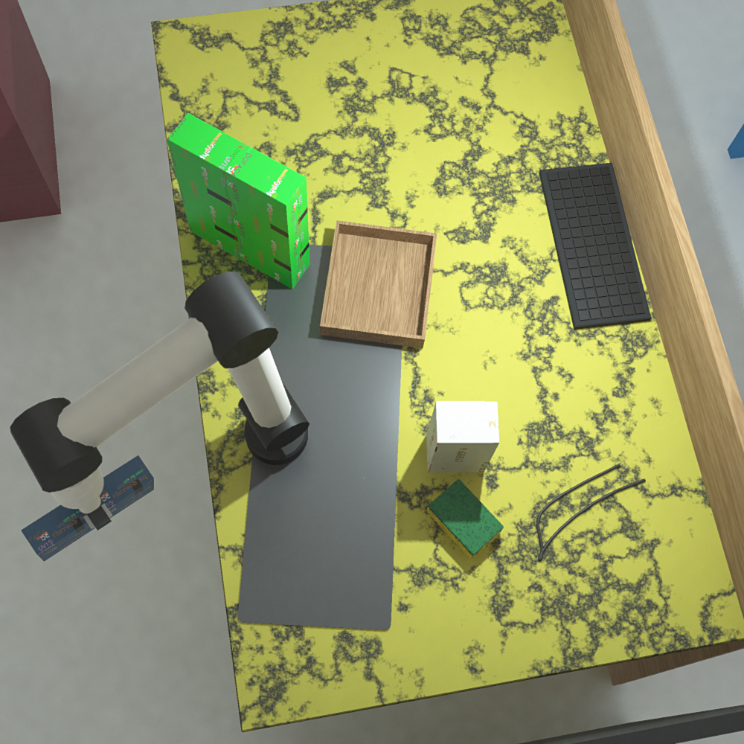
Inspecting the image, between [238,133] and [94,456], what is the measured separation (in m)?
0.842

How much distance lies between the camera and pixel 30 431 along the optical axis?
46.73 inches

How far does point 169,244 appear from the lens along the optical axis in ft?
8.856

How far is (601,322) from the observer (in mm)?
1743

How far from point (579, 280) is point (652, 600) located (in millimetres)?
532

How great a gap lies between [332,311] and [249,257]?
162 mm

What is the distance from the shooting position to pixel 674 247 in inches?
64.61

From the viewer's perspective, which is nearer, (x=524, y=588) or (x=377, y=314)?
(x=524, y=588)

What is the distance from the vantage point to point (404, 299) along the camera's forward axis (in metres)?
1.753

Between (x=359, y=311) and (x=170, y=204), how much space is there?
1.165 metres

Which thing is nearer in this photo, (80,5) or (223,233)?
(223,233)

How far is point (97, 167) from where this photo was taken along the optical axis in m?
2.770

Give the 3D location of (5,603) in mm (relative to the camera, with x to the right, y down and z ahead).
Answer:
(-822, 519, 2369)

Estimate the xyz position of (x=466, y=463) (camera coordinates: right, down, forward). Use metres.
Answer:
(0.143, 0.139, 1.607)

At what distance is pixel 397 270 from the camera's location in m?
1.772

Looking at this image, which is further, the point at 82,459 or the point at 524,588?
the point at 524,588

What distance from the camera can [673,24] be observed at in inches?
118.32

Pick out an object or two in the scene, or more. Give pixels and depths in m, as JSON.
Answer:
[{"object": "tray", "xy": [379, 284], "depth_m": 1.761}]
